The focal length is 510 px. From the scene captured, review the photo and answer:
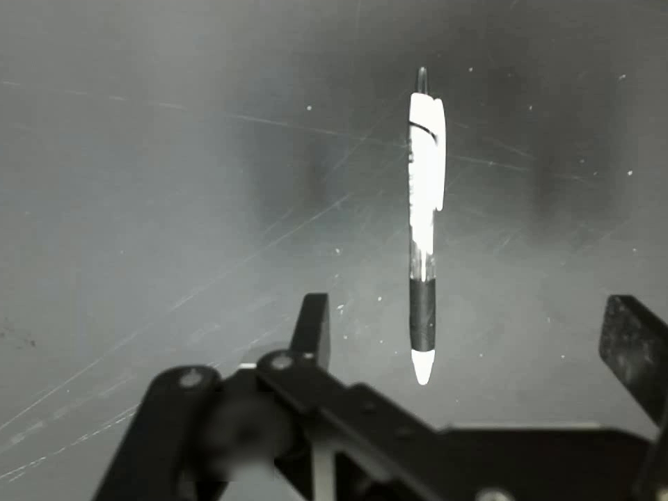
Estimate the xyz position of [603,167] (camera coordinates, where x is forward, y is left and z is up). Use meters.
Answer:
(0.207, -0.114, 0.035)

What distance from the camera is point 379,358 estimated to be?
242mm

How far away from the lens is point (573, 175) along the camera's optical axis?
0.209 metres

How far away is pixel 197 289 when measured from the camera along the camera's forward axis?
0.767 feet

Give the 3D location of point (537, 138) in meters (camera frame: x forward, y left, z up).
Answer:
(0.204, -0.084, 0.046)

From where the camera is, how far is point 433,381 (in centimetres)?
24.5

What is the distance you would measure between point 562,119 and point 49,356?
9.90 inches

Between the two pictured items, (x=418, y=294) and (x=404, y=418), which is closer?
(x=404, y=418)

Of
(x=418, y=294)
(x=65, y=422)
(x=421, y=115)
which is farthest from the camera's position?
(x=65, y=422)

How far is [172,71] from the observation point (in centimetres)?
20.3

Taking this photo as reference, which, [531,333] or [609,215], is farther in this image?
[531,333]

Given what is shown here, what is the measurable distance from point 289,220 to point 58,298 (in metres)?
0.111

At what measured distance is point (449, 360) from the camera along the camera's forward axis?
0.790ft

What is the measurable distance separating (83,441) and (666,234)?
0.293 m

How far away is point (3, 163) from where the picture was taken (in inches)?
8.62

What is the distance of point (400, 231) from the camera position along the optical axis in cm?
22.0

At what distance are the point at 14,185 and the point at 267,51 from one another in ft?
0.391

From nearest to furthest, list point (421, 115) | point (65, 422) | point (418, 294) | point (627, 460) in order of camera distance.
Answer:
1. point (627, 460)
2. point (421, 115)
3. point (418, 294)
4. point (65, 422)

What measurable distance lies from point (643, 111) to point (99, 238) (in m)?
0.233

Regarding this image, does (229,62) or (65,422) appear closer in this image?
(229,62)

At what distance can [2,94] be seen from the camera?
21.0 cm

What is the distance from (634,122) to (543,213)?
51 mm

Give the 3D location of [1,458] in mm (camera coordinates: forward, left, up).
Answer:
(269, 166, -105)
